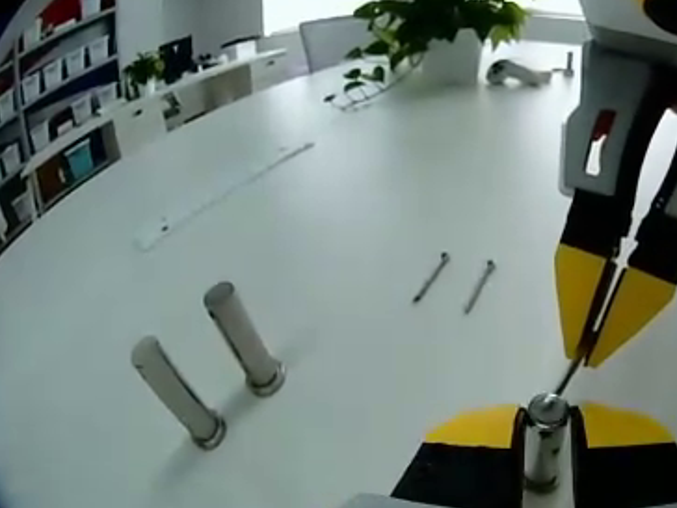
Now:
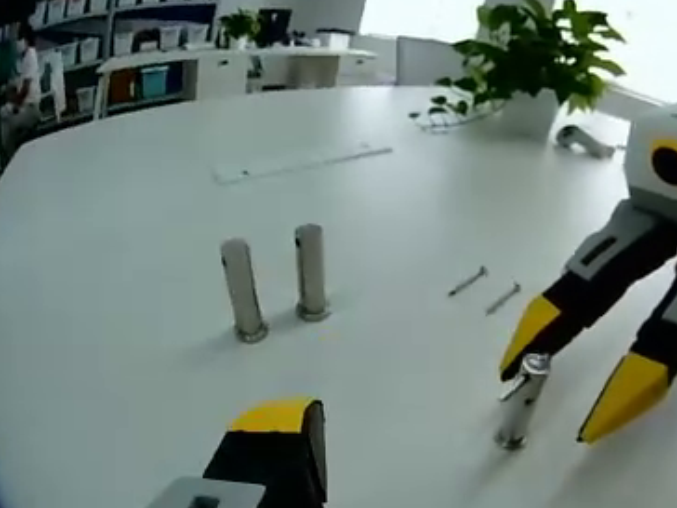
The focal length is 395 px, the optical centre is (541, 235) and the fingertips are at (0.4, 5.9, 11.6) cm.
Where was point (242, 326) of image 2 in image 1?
[195, 432]
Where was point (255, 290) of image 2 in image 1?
[188, 386]
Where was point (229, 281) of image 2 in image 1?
[155, 389]
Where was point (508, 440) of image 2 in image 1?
[539, 484]
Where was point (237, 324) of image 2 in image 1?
[189, 431]
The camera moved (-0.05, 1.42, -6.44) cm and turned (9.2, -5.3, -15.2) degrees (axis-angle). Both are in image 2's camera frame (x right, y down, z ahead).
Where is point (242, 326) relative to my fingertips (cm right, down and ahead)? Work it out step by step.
Same point in image 1: (195, 432)
Lens distortion: too large to triangulate
Depth ≈ 19.1 cm
Right of the camera ≈ -18.8 cm
Down from the camera ≈ 5.8 cm
From the fingertips = (right, down, depth) - fingertips = (-18.8, 5.8, 19.1) - (0.4, 5.9, 11.6) = (-19.2, -0.1, 7.5) cm
Between the fingers? no
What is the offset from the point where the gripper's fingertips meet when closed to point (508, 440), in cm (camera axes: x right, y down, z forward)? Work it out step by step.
Same point in image 1: (539, 484)
Lens distortion: too large to triangulate
Depth ≈ 19.1 cm
Right of the camera ≈ -1.8 cm
Down from the camera ≈ 11.0 cm
From the fingertips = (right, down, depth) - fingertips = (-1.8, 11.0, 19.1) - (0.4, 5.9, 11.6) = (-2.2, 5.1, 7.5) cm
Between the fingers? no
